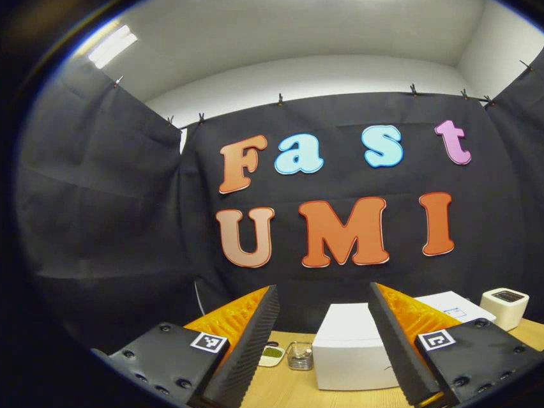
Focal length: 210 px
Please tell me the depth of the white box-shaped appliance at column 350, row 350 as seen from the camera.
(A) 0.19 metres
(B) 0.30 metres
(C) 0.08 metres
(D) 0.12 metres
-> B
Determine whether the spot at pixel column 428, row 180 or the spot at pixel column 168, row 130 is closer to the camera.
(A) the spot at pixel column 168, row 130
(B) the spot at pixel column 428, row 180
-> B
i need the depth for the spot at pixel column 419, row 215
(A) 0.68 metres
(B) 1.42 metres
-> A
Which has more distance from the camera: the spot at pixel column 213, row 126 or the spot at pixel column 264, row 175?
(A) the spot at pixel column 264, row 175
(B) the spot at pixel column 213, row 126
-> B
